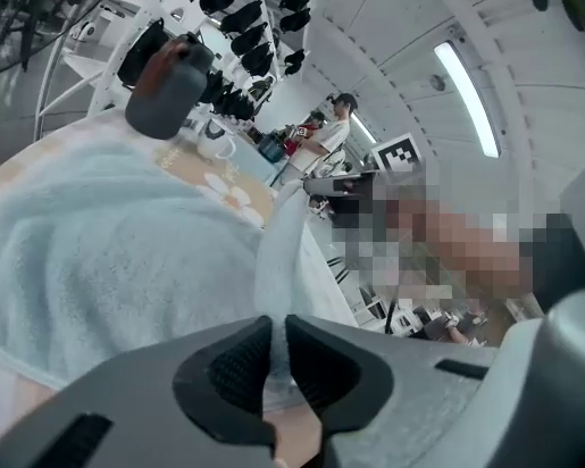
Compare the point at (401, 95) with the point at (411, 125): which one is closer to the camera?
point at (401, 95)
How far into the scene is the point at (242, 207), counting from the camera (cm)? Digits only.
39
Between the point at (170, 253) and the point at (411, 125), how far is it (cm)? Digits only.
394
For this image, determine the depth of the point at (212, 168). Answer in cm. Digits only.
40
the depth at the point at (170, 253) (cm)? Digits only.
15
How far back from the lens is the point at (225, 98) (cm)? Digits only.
108
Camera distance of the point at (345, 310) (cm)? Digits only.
43
